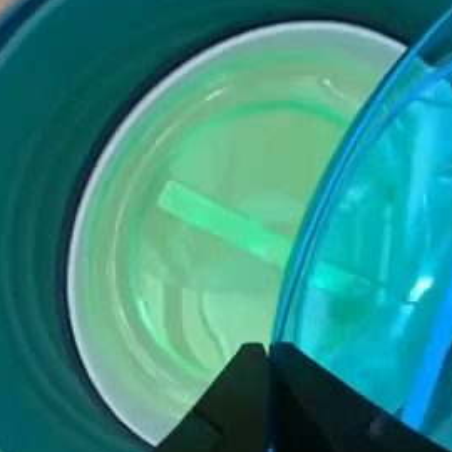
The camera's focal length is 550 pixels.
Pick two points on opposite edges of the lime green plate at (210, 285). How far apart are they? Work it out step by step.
Real size: about 15.5 cm
Opposite edges: (110, 407), (289, 22)
Size in pixels = sqrt((289 - 110)^2 + (407 - 22)^2) = 425 px
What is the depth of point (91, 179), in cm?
18.1
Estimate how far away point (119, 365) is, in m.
0.209
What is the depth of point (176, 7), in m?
0.177
